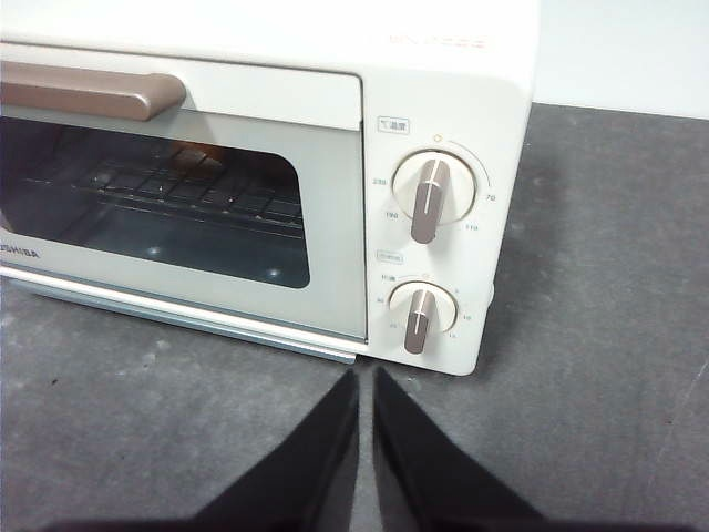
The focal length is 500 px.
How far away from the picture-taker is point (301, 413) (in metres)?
0.308

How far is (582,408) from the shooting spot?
12.18 inches

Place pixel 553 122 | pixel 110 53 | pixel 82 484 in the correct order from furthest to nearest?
pixel 553 122
pixel 82 484
pixel 110 53

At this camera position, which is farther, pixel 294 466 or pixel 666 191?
pixel 666 191

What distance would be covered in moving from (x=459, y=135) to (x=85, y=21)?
0.181m

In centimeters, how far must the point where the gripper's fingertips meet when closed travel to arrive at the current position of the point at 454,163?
11.4

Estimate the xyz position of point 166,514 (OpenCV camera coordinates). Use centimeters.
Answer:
(-10.3, 13.2, 26.4)

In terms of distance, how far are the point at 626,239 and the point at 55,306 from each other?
18.32 inches

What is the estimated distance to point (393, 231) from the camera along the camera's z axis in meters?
0.238

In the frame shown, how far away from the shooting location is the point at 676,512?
0.261 metres

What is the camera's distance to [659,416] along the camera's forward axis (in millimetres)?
304

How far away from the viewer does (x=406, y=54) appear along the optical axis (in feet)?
0.621

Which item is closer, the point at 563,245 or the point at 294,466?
the point at 294,466

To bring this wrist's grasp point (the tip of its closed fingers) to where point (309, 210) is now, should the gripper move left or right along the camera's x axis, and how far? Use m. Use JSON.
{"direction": "left", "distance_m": 0.028}

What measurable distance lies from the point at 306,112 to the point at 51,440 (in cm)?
24.8

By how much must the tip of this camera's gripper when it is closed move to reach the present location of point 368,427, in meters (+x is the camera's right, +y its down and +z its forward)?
(0.002, 0.069, 0.178)

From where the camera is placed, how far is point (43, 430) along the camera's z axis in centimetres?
30.2

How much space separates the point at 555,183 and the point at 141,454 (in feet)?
1.410

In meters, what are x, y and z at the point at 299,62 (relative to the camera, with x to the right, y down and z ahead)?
(-0.025, -0.080, 0.198)

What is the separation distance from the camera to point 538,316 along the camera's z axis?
367 millimetres

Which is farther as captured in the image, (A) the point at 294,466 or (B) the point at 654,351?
(B) the point at 654,351

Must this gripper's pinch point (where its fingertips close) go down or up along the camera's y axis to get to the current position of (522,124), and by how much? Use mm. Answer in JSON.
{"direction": "up", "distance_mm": 82}

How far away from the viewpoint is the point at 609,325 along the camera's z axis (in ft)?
1.181

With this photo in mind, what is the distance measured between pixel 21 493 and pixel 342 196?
240 millimetres

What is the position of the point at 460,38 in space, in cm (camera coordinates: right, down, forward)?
(3.9, -9.1, 20.1)

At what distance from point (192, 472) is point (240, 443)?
0.030 meters

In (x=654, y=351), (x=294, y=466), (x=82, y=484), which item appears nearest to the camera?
(x=294, y=466)
